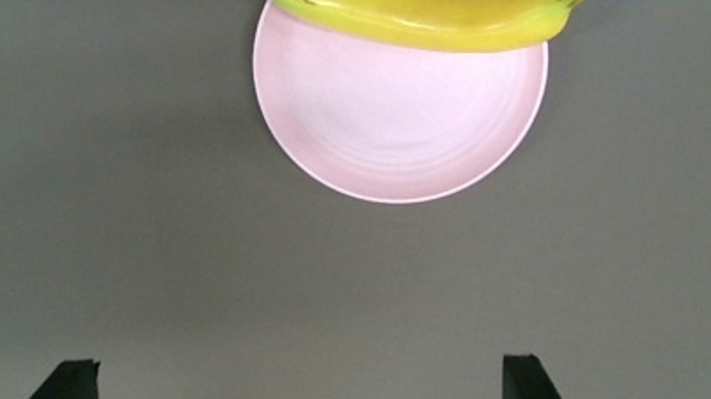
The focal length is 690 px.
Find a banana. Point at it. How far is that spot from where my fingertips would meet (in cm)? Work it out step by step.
Where the fingertips would meet: at (301, 369), depth ≈ 16.4 cm
Banana: at (375, 9), depth ≈ 42.6 cm
Ahead = object depth - fingertip depth = 42.6 - 16.4 = 26.2 cm
Right of the fingertips ≈ 2.8 cm
Down from the fingertips ≈ -12.8 cm
Distance = √(ahead² + right² + down²) = √(26.2² + 2.8² + (-12.8)²) = 29.3 cm
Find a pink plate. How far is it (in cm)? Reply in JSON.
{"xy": [390, 125], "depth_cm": 49.2}
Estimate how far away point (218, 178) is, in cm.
51.4
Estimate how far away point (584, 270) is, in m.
0.532
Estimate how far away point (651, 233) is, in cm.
52.1
